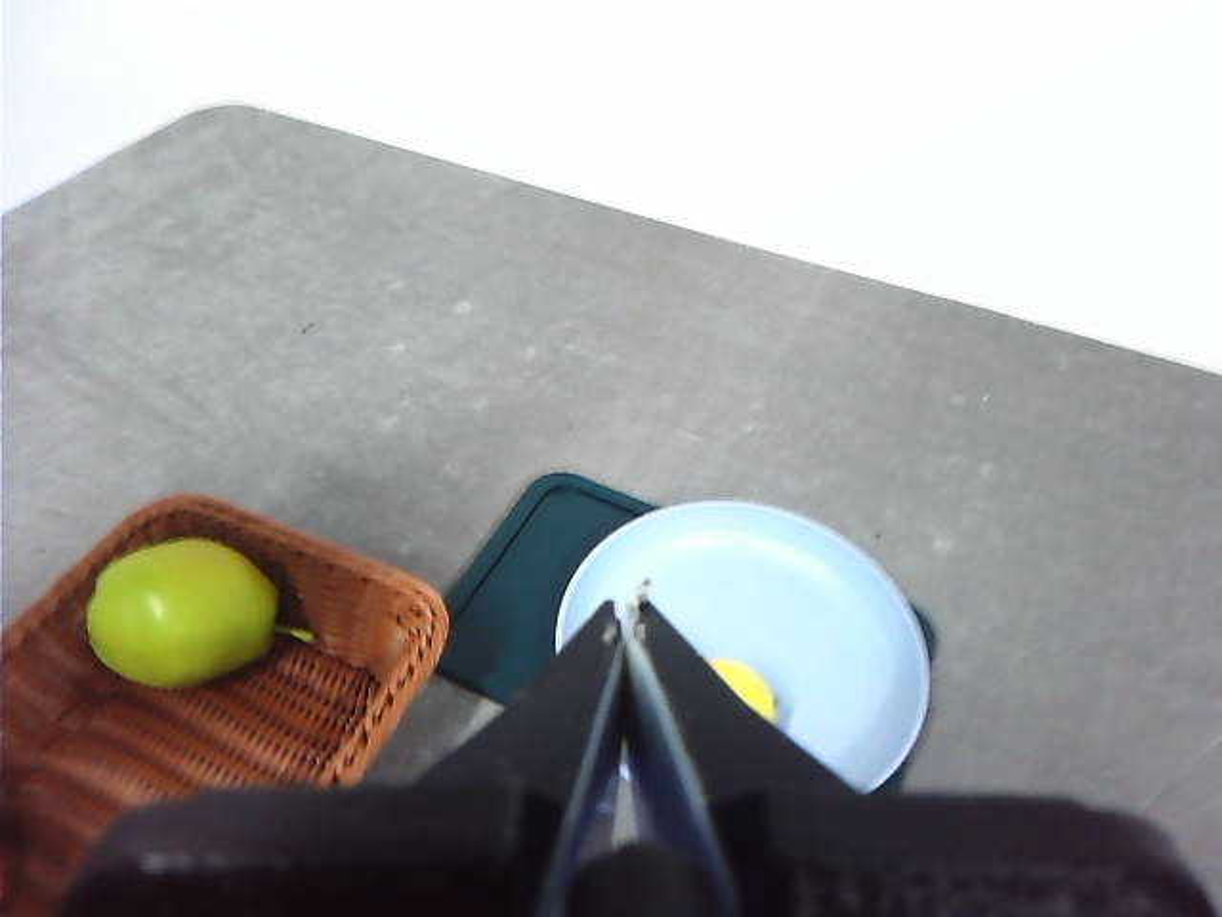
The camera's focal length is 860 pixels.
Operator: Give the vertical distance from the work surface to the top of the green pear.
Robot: 8.5 cm
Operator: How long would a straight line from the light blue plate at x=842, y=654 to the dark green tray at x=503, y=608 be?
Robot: 19.4 cm
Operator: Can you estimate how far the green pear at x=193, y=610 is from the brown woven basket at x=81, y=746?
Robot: 9.5 cm
